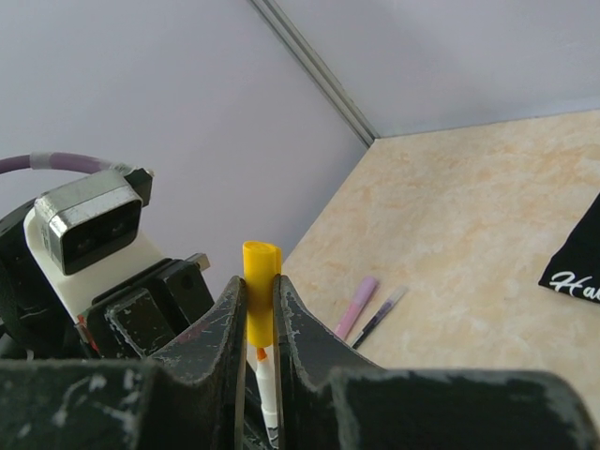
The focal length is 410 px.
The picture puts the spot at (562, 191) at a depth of 51.0 centimeters.
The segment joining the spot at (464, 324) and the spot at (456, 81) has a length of 42.3 centimeters.
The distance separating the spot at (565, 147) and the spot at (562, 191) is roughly 8.1 centimeters.
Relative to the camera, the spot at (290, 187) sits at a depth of 88.5 centimeters.
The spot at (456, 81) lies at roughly 69.4 centimeters from the camera.
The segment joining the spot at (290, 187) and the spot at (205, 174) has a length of 19.0 centimeters.
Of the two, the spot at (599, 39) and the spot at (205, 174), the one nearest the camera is the spot at (599, 39).
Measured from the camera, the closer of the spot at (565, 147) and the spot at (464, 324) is the spot at (464, 324).
